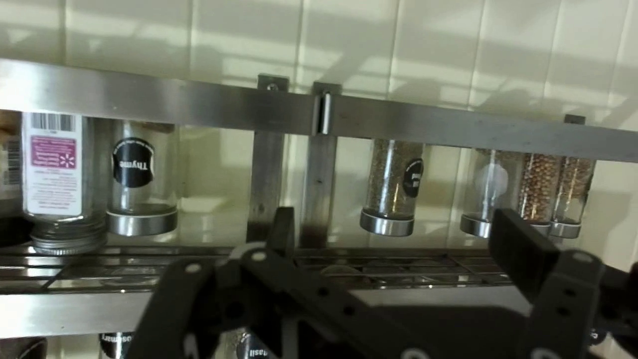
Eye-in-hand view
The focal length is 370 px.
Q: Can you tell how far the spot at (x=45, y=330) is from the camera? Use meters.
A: 0.204 m
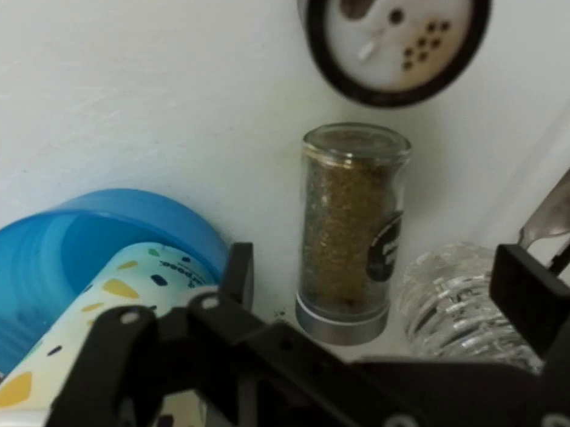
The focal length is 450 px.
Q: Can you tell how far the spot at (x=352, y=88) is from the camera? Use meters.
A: 0.097 m
